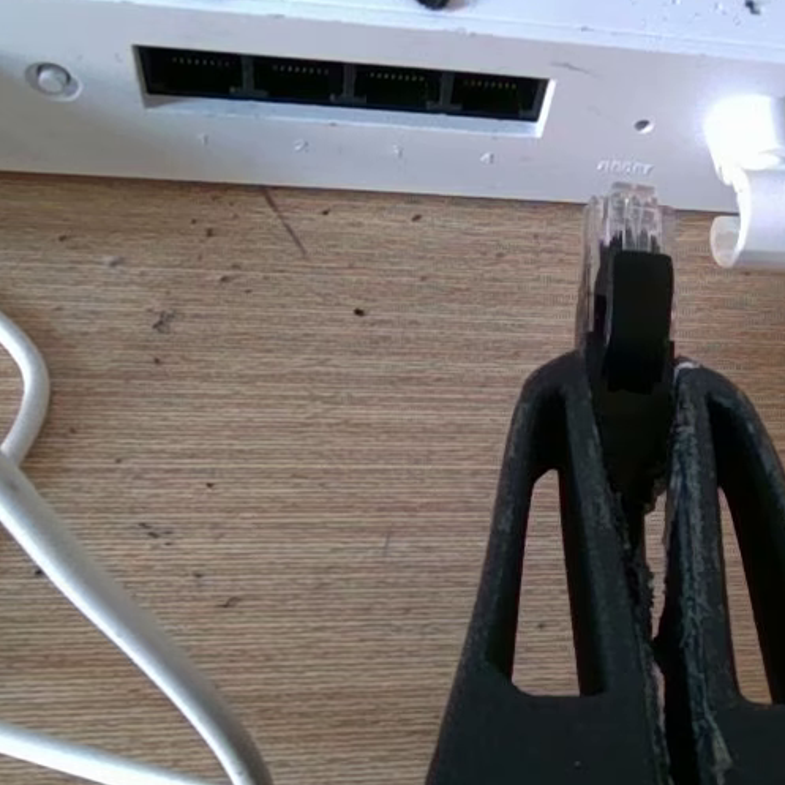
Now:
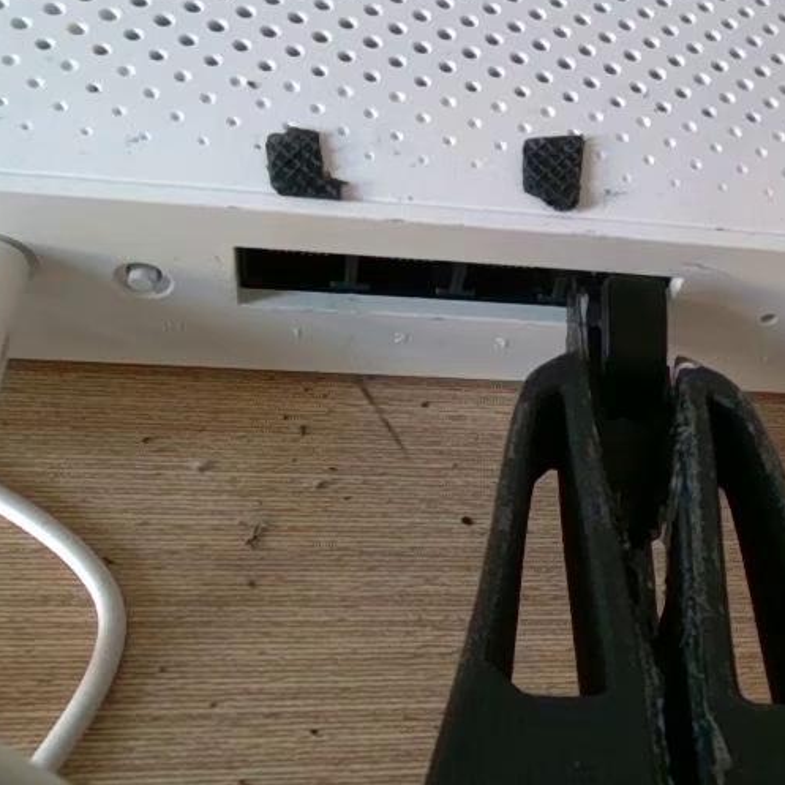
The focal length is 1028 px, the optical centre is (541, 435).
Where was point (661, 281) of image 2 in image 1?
[537, 84]
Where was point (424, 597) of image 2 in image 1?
[315, 376]
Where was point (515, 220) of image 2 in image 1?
[390, 17]
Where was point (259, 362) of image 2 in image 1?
[171, 172]
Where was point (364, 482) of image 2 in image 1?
[266, 278]
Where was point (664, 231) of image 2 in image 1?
[531, 29]
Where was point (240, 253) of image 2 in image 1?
[140, 53]
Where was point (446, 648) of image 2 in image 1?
[335, 419]
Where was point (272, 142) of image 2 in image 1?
out of view
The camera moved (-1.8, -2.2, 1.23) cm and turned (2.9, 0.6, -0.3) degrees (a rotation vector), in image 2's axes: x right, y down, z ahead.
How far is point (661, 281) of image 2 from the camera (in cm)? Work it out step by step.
In image 1: (537, 84)
Lens distortion: small
Corrected for the turn = (537, 84) rotated by (-2.9, -0.6, 0.3) degrees = (528, 141)
Parallax in y = 141 - 281 = -140 px
Pixels from centre = 141 - 435 = -294 px
Depth = (focal length × move down - pixels from centre × move ahead) / parallax = (1028 × (-2.2) - (-294) × 1.23) / (-140) = (-2261.6 - (-361.62)) / (-140) = -1899.98 / (-140) = 13.6 cm
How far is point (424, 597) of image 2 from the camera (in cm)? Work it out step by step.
In image 1: (315, 376)
Lens distortion: small
Corrected for the turn = (315, 376) rotated by (-2.9, -0.6, 0.3) degrees = (304, 427)
Parallax in y = 427 - 597 = -170 px
Pixels from centre = 427 - 435 = -8 px
Depth = (focal length × move down - pixels from centre × move ahead) / parallax = (1028 × (-2.2) - (-8) × 1.23) / (-170) = (-2261.6 - (-9.84)) / (-170) = -2251.76 / (-170) = 13.2 cm
